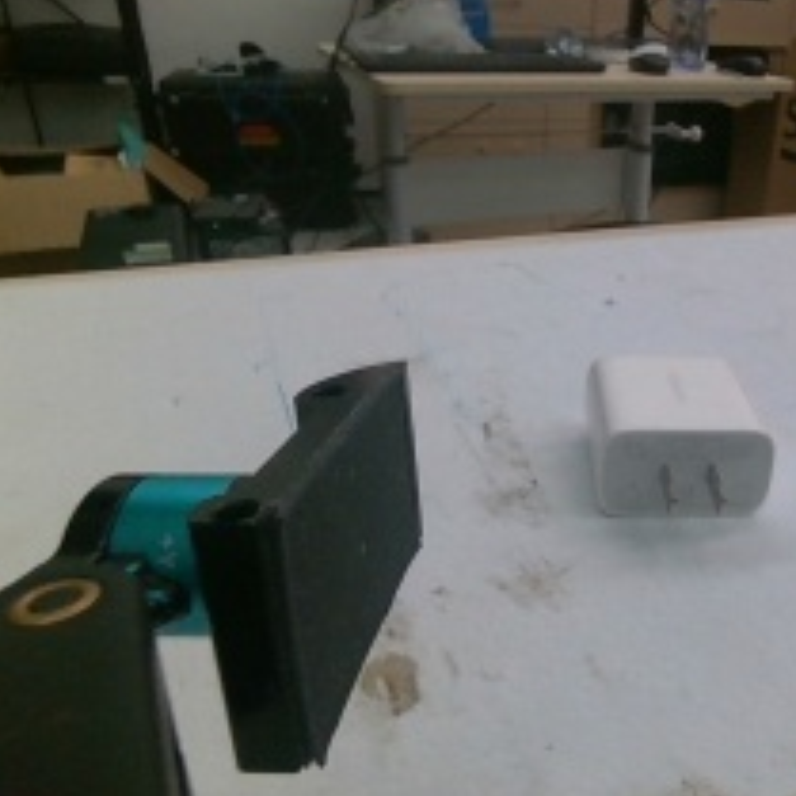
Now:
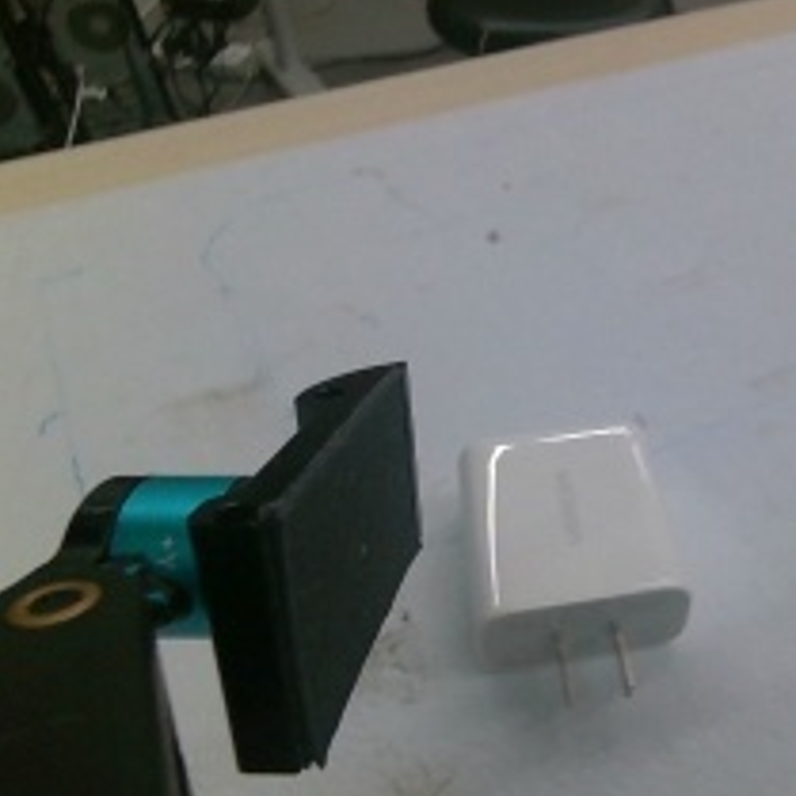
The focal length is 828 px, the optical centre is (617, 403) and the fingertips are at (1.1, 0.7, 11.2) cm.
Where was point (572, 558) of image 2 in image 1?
[679, 409]
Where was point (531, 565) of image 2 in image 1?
[645, 410]
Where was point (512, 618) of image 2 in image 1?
[629, 440]
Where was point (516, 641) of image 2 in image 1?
[630, 475]
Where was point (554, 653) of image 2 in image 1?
[661, 495]
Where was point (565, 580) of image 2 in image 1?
[673, 419]
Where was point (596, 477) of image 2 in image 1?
[699, 374]
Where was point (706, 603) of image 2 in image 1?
[785, 494]
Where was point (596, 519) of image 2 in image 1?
[698, 397]
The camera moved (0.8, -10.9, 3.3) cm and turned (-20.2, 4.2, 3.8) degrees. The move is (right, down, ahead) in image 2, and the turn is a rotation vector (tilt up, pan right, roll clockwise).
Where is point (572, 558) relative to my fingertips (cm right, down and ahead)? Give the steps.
Same point in image 1: (679, 409)
Lens distortion: small
Corrected for the turn = (679, 409) rotated by (20.2, -4.2, -3.8) degrees = (610, 103)
Shift in y = 103 - 558 = -455 px
Pixels from centre = 103 - 403 = -300 px
Depth = (focal length · move down - pixels from centre · move ahead) / shift = (828 · (-10.9) - (-300) · 3.3) / (-455) = (-9025.2 - (-990)) / (-455) = -8035.2 / (-455) = 17.7 cm
Right of the camera = (x - centre x) · depth / focal length = (572 - 617) · 17.7 / 828 = -1.0 cm
Down from the camera = (y - centre y) · depth / focal length = (558 - 403) · 17.7 / 828 = 3.3 cm
Offset = (right, down, depth) - fingertips = (-1.0, 3.3, 17.7) - (1.1, 0.7, 11.2) = (-2.1, 2.6, 6.5) cm
Is that point where the fingertips would close? no
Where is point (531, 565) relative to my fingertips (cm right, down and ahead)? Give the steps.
Same point in image 1: (645, 410)
Lens distortion: small
Corrected for the turn = (645, 410) rotated by (20.2, -4.2, -3.8) degrees = (574, 106)
Shift in y = 106 - 565 = -459 px
Pixels from centre = 106 - 403 = -297 px
Depth = (focal length · move down - pixels from centre · move ahead) / shift = (828 · (-10.9) - (-297) · 3.3) / (-459) = (-9025.2 - (-980.1)) / (-459) = -8045.1 / (-459) = 17.5 cm
Right of the camera = (x - centre x) · depth / focal length = (531 - 617) · 17.5 / 828 = -1.8 cm
Down from the camera = (y - centre y) · depth / focal length = (565 - 403) · 17.5 / 828 = 3.4 cm
Offset = (right, down, depth) - fingertips = (-1.8, 3.4, 17.5) - (1.1, 0.7, 11.2) = (-2.9, 2.7, 6.3) cm
Is that point where the fingertips would close? no
